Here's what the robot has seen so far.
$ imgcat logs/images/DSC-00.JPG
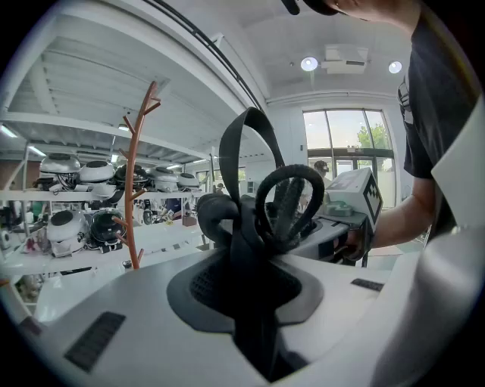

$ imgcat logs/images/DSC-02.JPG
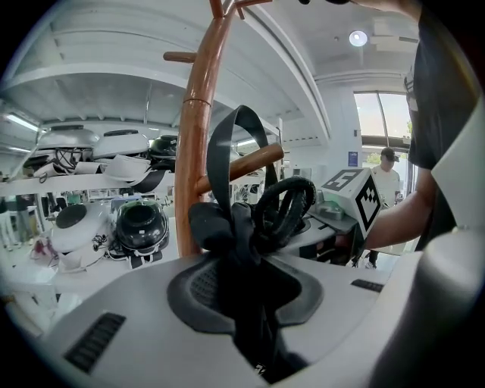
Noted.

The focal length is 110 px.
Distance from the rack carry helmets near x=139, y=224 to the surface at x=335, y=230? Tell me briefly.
Looks like 0.76 meters.
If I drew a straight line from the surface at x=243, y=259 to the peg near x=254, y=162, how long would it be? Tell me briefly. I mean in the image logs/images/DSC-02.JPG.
Straight line: 0.08 meters.
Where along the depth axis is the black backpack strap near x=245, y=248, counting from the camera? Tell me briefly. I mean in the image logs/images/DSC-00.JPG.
Its depth is about 0.09 meters.
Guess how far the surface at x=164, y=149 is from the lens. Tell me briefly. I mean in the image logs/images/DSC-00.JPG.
Roughly 0.98 meters from the viewpoint.
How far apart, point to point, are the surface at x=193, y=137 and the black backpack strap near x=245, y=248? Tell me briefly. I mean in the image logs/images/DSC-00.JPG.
3.57 meters or so.
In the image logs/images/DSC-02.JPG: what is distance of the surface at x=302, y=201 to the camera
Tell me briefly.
About 0.08 meters from the camera.
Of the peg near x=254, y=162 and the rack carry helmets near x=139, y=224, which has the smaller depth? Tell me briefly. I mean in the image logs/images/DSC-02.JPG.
That would be the peg.
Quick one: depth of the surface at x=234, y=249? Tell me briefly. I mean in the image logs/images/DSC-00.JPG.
0.09 meters.
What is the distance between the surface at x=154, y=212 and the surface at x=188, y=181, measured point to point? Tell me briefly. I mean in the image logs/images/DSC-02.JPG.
That's roughly 0.68 meters.
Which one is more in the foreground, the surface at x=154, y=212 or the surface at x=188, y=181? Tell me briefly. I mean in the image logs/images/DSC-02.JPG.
The surface at x=188, y=181 is closest.
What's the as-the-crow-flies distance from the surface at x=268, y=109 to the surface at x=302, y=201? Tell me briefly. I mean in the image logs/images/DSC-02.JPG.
2.91 meters or so.
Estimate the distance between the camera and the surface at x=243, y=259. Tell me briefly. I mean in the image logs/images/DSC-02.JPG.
The camera is 0.08 meters from the surface at x=243, y=259.
